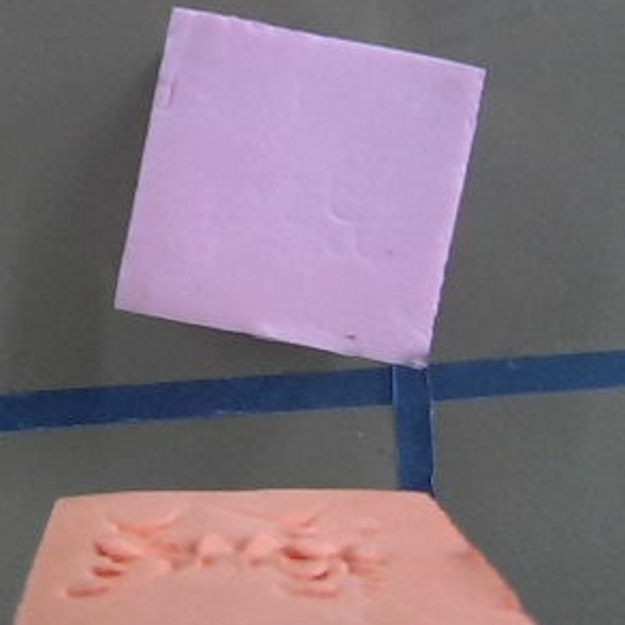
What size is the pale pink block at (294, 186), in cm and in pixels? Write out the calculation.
Actual size ≈ 6.1 cm
Opposite edges: (143, 156), (452, 218)
Size in the image = sqrt((452 - 143)^2 + (218 - 156)^2) = 315 px
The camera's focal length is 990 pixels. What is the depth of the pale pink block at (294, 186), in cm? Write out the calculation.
Depth = focal length * actual size / size in the image = 990 * 6.1 / 315 = 19.2 cm
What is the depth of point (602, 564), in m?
0.257
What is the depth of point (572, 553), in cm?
25.7
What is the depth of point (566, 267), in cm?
25.5
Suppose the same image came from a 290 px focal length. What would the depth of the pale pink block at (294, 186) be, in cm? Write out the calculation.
Depth = focal length * actual size / size in the image = 290 * 6.1 / 315 = 5.6 cm
